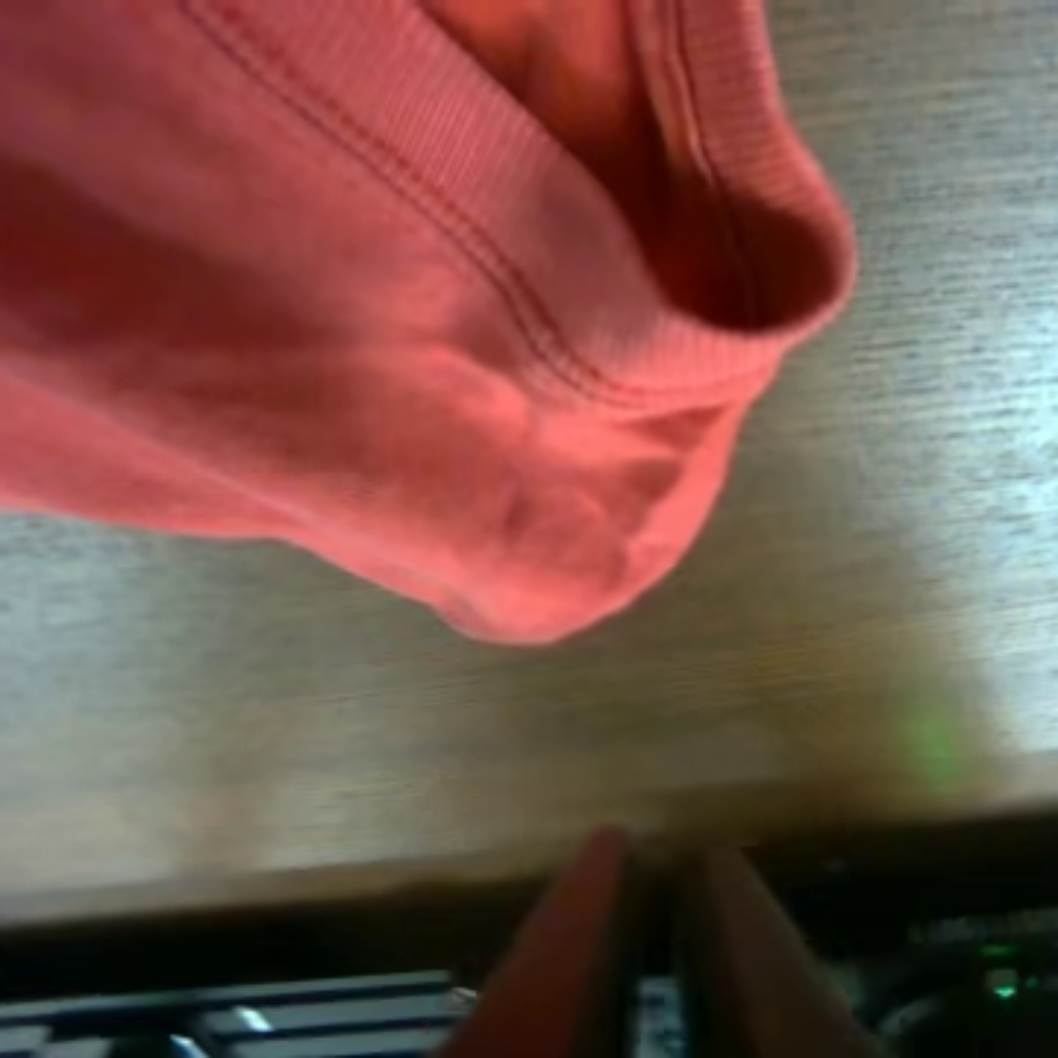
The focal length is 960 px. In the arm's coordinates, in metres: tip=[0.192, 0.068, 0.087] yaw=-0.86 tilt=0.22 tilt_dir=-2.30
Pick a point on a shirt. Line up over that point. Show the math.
Shirt: at (166, 265)
Spot straight below the gripper: (644, 435)
Offset right in the image ≈ -0.071 m
Offset up in the image ≈ 0.031 m
Image right, in the arm's axes = (cos(yaw), sin(yaw)) = (cos(-0.86), sin(-0.86)) = (0.652, -0.758)
Image up, in the arm's axes = (-sin(yaw), cos(yaw)) = (0.758, 0.652)
Move = offset right × image right + offset up × image up = -0.071 × (0.652, -0.758) + 0.031 × (0.758, 0.652) = (-0.023, 0.074) m
Target = tip + move = (0.192, 0.068) + (-0.023, 0.074) = (0.169, 0.142) m
Length of the move = √((-0.023)² + 0.074²) = 0.077 m
Lined up already (within 0.02 m)? 0.077 ≥ 0.02, so no
